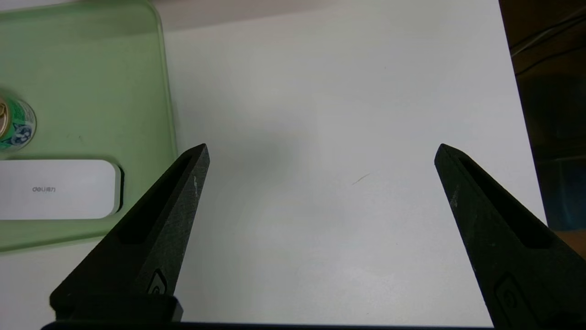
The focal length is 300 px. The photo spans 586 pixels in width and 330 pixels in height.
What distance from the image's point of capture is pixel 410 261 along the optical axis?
1.084ft

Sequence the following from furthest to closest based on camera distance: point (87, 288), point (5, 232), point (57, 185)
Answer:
1. point (5, 232)
2. point (57, 185)
3. point (87, 288)

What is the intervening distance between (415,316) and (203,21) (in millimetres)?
419

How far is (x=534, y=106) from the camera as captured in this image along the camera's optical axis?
117.8cm

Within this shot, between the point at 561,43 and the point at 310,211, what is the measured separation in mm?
649

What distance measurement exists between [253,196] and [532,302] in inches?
11.33

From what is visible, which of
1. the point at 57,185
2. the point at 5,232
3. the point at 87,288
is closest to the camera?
the point at 87,288

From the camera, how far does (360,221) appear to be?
33.4 centimetres

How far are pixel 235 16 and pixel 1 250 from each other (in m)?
0.370

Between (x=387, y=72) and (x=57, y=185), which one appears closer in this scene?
(x=57, y=185)

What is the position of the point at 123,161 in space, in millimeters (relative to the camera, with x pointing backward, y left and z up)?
(-334, 195, 7)

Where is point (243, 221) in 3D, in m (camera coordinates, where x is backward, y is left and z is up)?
(-0.332, 0.058, -0.061)

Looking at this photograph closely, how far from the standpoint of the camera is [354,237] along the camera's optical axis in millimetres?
332

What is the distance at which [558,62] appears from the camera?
3.958 feet

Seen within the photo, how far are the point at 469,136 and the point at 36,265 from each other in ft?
1.674

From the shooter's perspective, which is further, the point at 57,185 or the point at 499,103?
the point at 499,103

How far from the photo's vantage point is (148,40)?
348 millimetres

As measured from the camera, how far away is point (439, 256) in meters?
0.331

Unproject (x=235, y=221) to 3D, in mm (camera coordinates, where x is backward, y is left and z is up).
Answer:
(-332, 68, -61)

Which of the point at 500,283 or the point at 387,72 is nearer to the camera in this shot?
the point at 500,283

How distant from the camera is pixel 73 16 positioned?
347mm

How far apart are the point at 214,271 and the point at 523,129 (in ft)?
1.289

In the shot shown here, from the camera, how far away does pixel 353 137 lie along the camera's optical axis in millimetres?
344
